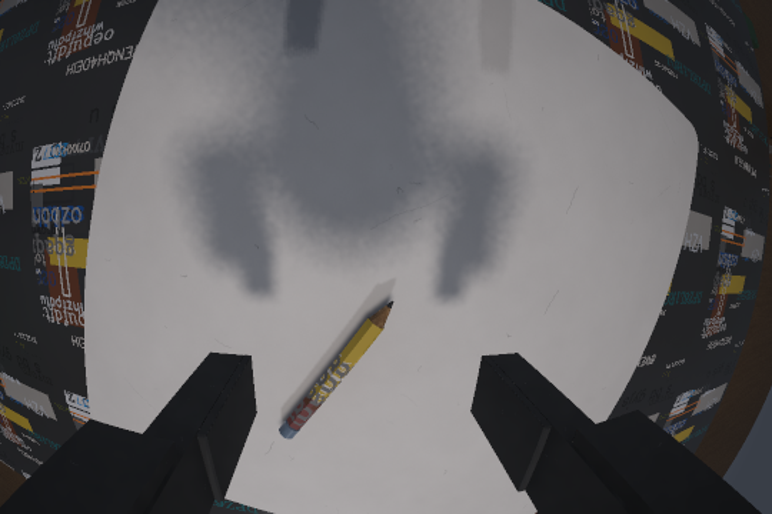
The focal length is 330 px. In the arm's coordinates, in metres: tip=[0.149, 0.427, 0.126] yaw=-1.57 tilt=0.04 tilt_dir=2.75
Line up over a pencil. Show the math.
Pencil: pixel (336, 371)
Going straight down, the gripper lands at: (359, 316)
Error right in the image ~ -0.011 m
Error up in the image ~ -0.027 m
Image right, in the arm's axes = (cos(yaw), sin(yaw)) = (cos(-1.57), sin(-1.57)) = (0.001, -1.000)
Image up, in the arm's axes = (-sin(yaw), cos(yaw)) = (1.000, 0.001)
Move = error right * image right + error up * image up = -0.011 * (0.001, -1.000) + (-0.027) * (1.000, 0.001) = (-0.027, 0.011) m
New position = tip + move = (0.149, 0.427) + (-0.027, 0.011) = (0.122, 0.438) m
Length of the move = sqrt((-0.027)**2 + 0.011**2) = 0.029 m
Lined up already (within 0.02 m)? 0.029 >= 0.02, so no
